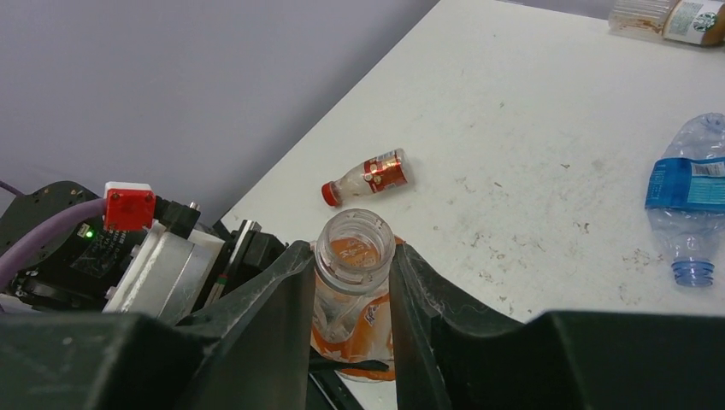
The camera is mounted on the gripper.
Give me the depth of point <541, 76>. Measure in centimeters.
It's roughly 60.3 cm from the lens.
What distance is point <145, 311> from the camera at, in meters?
Its depth is about 0.158 m.
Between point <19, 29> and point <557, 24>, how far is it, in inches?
Somewhere around 31.5 in.
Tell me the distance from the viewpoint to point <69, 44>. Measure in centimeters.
About 49.5 cm from the camera.
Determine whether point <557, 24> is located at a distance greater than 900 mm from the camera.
no
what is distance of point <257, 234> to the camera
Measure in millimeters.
Approximately 223 mm.
